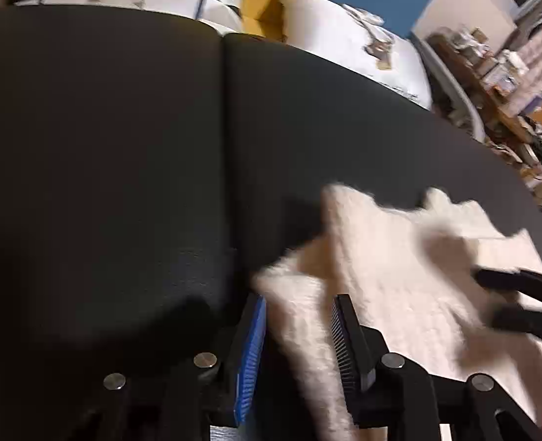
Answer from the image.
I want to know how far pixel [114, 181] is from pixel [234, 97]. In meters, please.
Just about 0.140 meters.
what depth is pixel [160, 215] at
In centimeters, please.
That's 18.5 centimeters.
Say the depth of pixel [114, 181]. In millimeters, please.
It's about 180 millimeters away.
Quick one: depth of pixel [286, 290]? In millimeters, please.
It's about 156 millimeters away.
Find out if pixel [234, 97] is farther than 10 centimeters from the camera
Yes
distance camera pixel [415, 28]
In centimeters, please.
It's roughly 108.4 centimeters from the lens.
